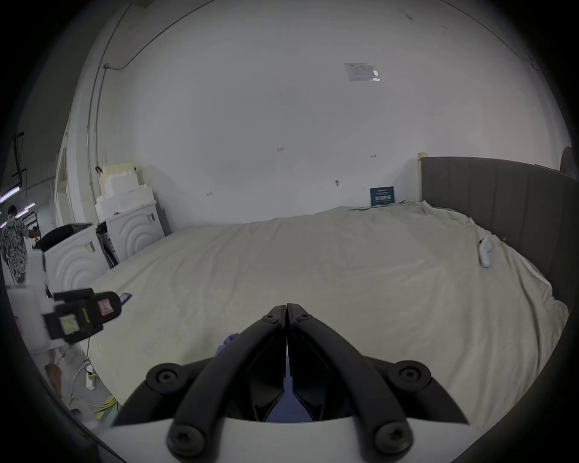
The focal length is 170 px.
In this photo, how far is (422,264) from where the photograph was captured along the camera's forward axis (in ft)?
1.223

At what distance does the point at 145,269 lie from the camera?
64.6 cm

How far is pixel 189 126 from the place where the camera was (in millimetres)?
1083

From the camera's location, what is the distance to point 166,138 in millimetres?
1146

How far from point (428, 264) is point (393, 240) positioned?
0.600ft

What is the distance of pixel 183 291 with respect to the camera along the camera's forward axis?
18.44 inches

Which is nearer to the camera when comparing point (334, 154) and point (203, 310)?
point (203, 310)

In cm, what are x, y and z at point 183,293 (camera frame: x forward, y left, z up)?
(45.4, 33.5, -19.5)

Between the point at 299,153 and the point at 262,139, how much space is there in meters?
0.278

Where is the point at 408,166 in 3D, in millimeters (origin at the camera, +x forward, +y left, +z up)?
(941, -815, 454)

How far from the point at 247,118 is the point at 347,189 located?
86.1 centimetres

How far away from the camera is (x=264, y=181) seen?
1.163 meters

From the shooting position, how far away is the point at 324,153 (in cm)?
102.9

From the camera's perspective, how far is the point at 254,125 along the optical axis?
1.030m

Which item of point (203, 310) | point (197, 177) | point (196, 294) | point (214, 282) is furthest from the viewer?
point (197, 177)

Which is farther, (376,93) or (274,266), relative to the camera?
(376,93)

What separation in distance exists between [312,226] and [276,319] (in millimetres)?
773

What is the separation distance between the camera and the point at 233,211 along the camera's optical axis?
1.286 metres

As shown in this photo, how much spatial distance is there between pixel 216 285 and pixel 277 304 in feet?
0.726

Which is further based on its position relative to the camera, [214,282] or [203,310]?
[214,282]

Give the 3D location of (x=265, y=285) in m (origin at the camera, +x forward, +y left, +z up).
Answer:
(0.456, 0.067, -0.147)

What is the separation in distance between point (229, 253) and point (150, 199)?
1255 mm

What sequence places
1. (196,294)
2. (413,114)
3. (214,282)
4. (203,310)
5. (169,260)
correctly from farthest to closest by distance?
(413,114) > (169,260) > (214,282) > (196,294) > (203,310)
